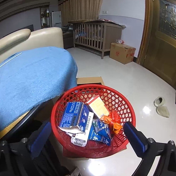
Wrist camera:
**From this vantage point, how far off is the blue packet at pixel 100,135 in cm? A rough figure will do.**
25 centimetres

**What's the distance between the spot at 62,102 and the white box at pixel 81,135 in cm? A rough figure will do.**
12 centimetres

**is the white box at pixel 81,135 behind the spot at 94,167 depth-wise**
nope

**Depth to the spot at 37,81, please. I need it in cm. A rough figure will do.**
25 centimetres

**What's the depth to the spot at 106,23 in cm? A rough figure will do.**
138 centimetres

